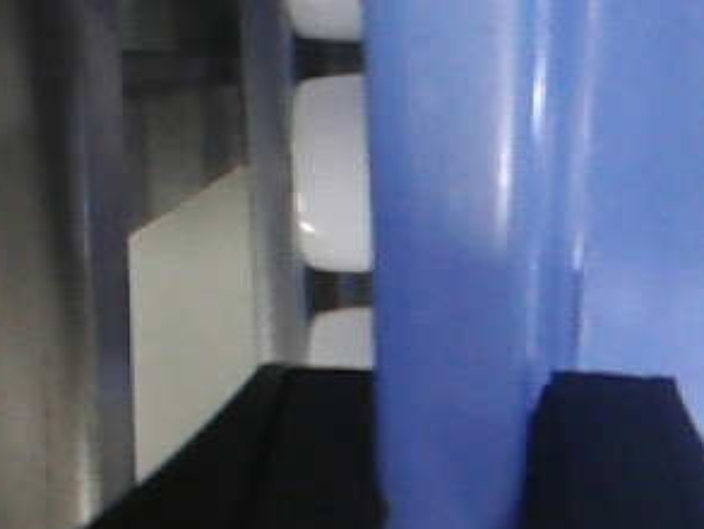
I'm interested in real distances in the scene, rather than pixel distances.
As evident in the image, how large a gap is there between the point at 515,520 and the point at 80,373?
0.13 metres

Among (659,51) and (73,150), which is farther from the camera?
(73,150)

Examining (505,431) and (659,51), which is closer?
(505,431)

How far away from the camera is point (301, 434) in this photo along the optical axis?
0.314 ft

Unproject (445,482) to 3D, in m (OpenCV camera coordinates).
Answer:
(0.007, 0.017, 0.094)

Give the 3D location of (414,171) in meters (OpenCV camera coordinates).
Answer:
(0.005, -0.007, 0.087)

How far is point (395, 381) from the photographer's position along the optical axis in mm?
92

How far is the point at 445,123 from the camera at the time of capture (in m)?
0.09

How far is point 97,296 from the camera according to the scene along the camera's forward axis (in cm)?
21.8

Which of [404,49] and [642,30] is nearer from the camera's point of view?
[404,49]

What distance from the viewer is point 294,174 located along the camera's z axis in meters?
0.19

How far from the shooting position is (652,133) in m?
0.17

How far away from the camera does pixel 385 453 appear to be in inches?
3.68

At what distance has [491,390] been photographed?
93 millimetres

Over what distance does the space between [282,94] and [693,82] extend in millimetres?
65

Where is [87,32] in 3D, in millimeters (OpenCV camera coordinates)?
(-46, -41, 211)

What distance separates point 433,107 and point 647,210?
92 millimetres

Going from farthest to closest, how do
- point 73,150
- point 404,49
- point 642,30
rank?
point 73,150
point 642,30
point 404,49

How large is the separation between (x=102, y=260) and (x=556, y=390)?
0.429ft

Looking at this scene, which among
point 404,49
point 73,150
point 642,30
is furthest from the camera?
point 73,150

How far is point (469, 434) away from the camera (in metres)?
0.09
